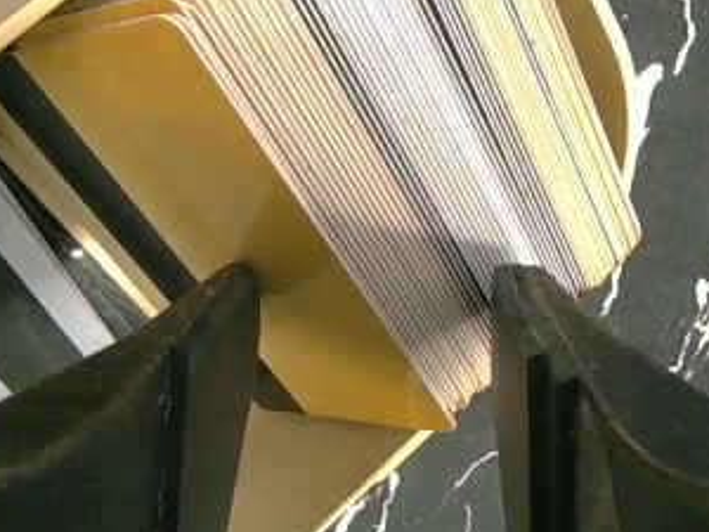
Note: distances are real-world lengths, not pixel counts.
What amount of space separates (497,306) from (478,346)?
0.40 inches

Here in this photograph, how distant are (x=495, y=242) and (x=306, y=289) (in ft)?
0.096

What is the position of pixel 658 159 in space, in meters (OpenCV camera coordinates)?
(0.078, -0.027, 0.233)

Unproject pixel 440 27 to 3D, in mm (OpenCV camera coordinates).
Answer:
(12, -32, 124)

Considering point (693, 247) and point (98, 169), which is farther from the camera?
point (693, 247)

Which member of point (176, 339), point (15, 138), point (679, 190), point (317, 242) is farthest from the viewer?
point (679, 190)

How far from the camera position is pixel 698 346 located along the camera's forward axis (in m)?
0.270

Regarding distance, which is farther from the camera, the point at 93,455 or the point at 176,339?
the point at 176,339

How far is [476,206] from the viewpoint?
136 mm

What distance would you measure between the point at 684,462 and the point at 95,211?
11.2 centimetres

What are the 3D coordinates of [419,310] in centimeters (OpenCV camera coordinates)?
(1.0, 0.6, 13.9)

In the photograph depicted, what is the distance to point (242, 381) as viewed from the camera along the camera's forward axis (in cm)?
12.8

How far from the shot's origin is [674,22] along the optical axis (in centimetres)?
21.7

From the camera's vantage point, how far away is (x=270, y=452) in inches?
6.71

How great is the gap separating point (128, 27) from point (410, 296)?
5.4cm

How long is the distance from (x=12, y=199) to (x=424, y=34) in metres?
0.076

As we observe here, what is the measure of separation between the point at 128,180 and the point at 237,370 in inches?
1.44

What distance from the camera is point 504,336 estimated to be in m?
0.131

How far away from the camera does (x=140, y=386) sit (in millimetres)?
95

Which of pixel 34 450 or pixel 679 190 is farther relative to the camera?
pixel 679 190

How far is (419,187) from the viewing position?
0.131 metres

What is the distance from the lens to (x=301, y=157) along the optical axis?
0.399 ft

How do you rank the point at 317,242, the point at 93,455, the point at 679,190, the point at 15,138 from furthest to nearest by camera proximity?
the point at 679,190
the point at 15,138
the point at 317,242
the point at 93,455
